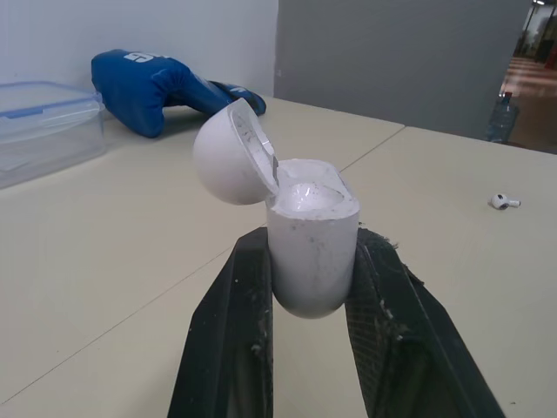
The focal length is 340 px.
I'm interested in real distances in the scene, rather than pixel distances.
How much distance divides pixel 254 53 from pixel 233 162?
2.898ft

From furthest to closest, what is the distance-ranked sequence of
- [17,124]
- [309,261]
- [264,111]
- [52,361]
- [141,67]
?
[264,111] → [141,67] → [17,124] → [52,361] → [309,261]

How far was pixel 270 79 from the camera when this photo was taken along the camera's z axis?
94.7 centimetres

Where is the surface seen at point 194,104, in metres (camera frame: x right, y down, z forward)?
(-0.141, -0.177, 0.567)

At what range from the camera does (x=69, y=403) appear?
17.4cm

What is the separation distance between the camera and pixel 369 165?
0.479 meters

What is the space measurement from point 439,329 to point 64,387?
0.656ft

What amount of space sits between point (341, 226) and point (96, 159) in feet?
1.499

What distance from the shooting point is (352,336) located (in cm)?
7.8

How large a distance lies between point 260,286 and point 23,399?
7.31 inches

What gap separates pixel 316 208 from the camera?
0.236 feet

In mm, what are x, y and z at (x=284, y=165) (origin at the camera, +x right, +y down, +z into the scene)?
(1, -12, 88)

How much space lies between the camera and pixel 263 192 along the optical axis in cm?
7.5

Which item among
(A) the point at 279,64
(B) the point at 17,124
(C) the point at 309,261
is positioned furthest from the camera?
(A) the point at 279,64

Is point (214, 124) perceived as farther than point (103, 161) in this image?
No

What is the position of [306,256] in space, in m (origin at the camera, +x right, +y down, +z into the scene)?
(0.006, 0.009, 0.071)

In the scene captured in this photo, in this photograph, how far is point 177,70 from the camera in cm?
49.2

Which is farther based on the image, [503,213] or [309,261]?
[503,213]

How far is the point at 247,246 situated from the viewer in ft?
0.254

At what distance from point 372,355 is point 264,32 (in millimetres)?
937

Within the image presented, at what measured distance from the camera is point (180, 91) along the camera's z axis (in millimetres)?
522

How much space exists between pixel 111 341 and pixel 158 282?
0.180ft

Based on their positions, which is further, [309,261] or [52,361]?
[52,361]
